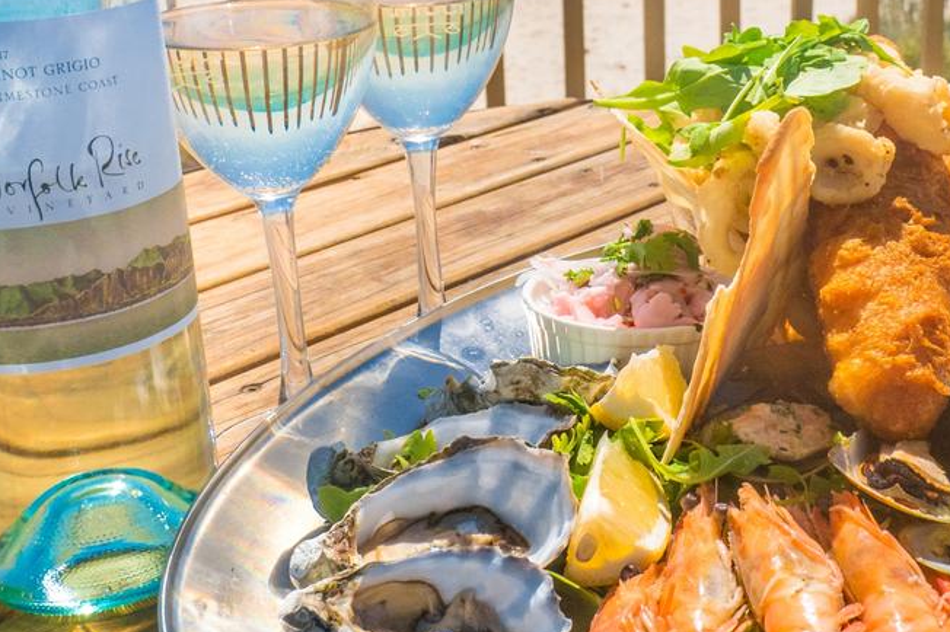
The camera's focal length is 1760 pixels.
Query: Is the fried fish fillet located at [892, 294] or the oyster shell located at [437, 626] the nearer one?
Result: oyster shell
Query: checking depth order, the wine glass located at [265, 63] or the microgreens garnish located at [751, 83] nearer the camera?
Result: wine glass
